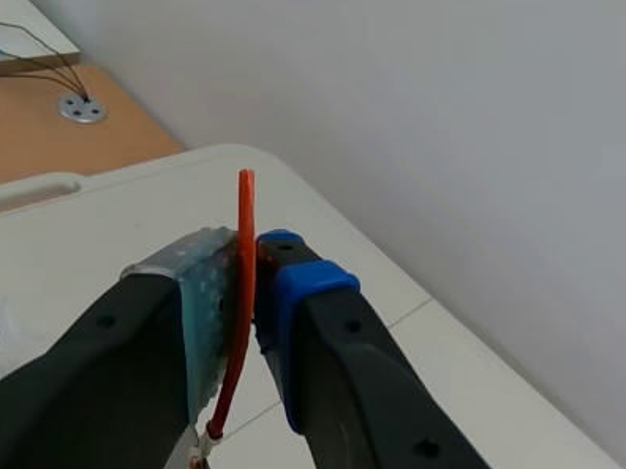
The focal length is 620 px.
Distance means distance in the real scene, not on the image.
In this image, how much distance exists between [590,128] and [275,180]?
313mm

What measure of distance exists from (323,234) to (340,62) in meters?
0.25

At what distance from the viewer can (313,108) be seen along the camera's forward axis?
802mm

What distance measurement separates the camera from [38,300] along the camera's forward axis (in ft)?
1.48

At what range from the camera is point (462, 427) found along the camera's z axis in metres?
0.50

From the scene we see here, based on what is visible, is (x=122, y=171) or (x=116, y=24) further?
(x=116, y=24)

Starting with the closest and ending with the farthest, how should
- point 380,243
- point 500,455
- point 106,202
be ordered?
point 500,455, point 106,202, point 380,243

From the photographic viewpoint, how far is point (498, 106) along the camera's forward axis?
2.099ft

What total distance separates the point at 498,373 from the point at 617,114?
0.26 metres

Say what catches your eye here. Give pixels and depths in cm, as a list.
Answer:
- orange handle [247, 278]: 12.2 cm

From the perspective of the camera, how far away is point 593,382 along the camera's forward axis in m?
0.66

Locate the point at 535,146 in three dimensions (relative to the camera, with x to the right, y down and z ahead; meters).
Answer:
(0.225, -0.090, 0.628)

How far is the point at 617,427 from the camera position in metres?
0.66

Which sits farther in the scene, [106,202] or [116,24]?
[116,24]

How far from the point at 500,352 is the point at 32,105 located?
76.9 centimetres

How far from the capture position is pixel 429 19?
65.9 centimetres

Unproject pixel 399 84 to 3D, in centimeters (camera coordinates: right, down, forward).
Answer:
(9.8, -17.2, 70.9)

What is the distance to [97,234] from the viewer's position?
1.691 feet
